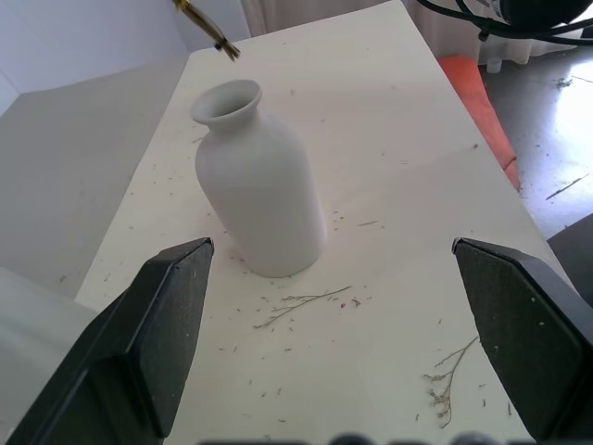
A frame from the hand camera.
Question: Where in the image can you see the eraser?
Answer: I don't see any eraser in this image.

